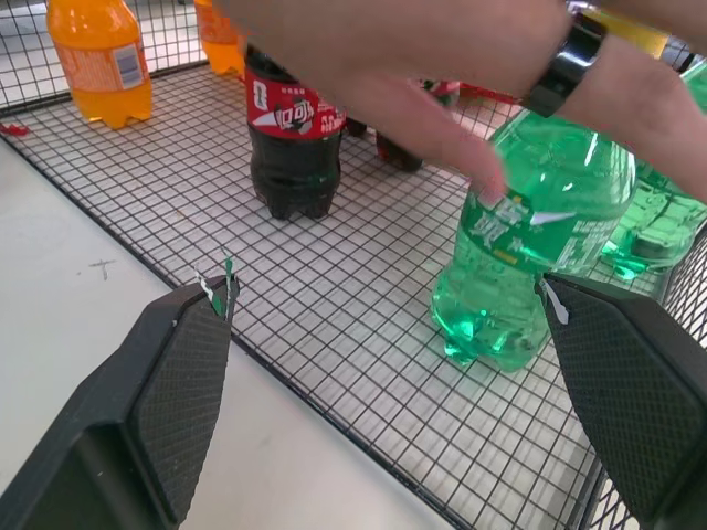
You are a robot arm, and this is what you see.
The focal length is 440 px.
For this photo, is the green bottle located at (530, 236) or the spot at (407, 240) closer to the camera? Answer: the green bottle located at (530, 236)
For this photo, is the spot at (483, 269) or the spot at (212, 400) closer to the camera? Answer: the spot at (212, 400)
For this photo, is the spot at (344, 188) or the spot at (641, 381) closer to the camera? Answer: the spot at (641, 381)
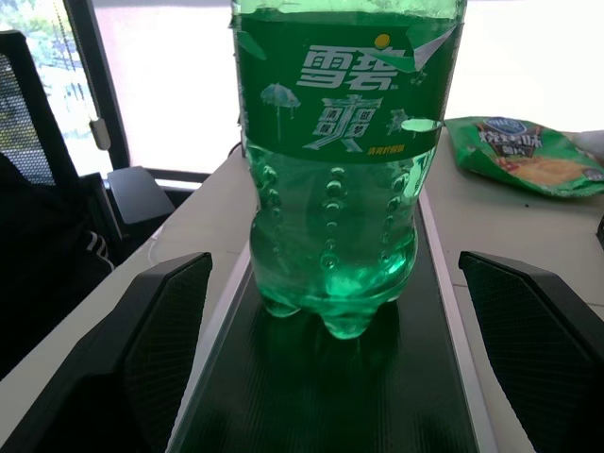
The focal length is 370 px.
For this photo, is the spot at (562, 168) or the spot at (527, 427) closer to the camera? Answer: the spot at (527, 427)
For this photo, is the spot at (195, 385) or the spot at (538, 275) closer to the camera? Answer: the spot at (538, 275)
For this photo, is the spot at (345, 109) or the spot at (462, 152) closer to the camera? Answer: the spot at (345, 109)
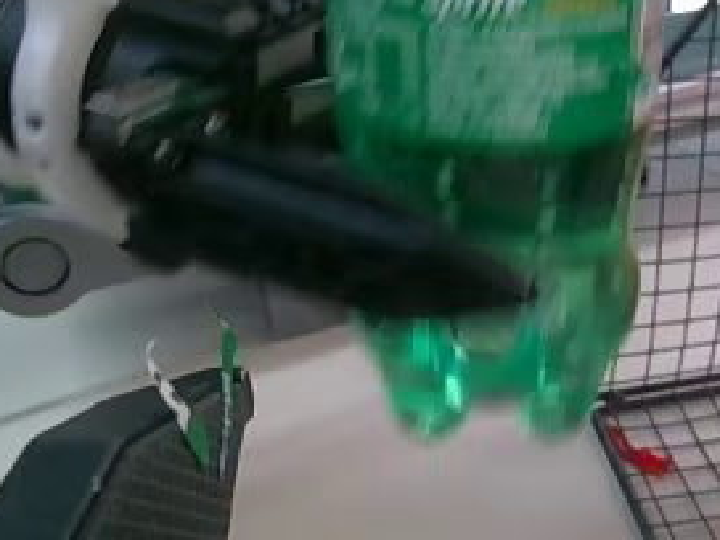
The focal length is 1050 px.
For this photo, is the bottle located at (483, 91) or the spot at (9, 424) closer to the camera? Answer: the bottle located at (483, 91)
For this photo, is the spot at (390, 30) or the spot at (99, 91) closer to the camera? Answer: the spot at (390, 30)
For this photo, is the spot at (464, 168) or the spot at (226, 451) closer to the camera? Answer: the spot at (226, 451)
